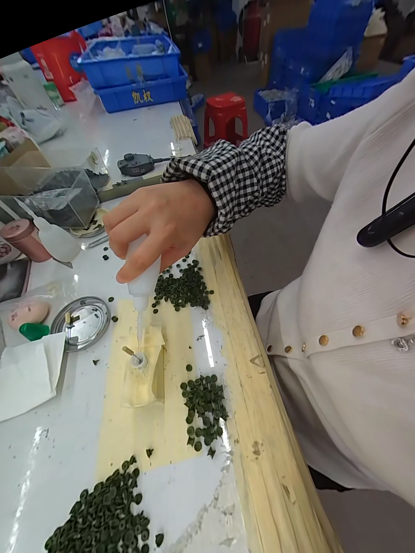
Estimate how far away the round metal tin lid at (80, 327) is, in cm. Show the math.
Edges: (65, 349), (109, 310)
Actual size ≈ 8.6 cm
Apparent size = √((109 - 65)² + (349 - 310)²) = 59 px
Focal length ≈ 190 px
Distance from the camera = focal length · actual size / apparent size = 190 · 8.6 / 59 = 27.7 cm
